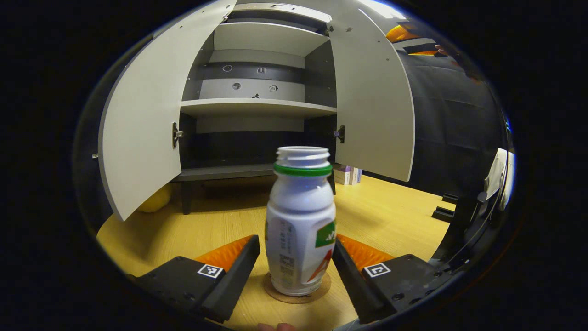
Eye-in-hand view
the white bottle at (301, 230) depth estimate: 8.7 centimeters.
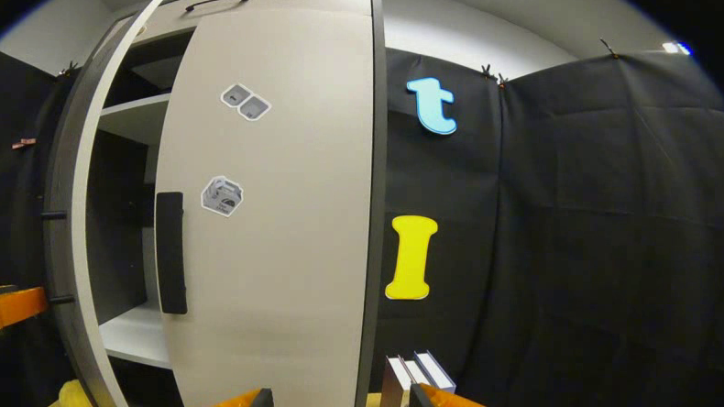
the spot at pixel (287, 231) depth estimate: 30.8 centimeters.
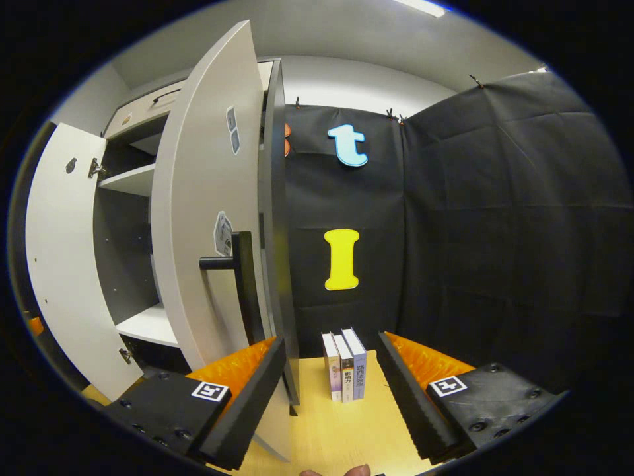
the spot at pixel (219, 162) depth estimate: 16.3 centimeters.
